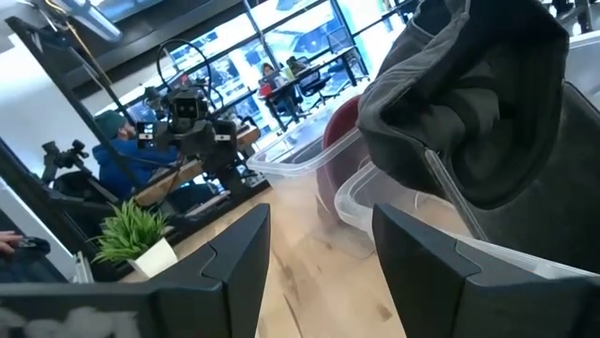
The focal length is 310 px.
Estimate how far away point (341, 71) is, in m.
4.67
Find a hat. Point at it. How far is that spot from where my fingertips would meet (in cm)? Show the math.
Where the fingertips would meet: at (328, 221), depth ≈ 10.9 cm
Hat: at (109, 121), depth ≈ 200.9 cm
Ahead = object depth - fingertip depth = 200.9 - 10.9 = 190.0 cm
Right of the fingertips ≈ -127.1 cm
Down from the fingertips ≈ -33.6 cm
Total distance = √(ahead² + right² + down²) = √(190.0² + (-127.1)² + (-33.6)²) = 231.0 cm
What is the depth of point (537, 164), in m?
0.20
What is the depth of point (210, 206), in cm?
80.3
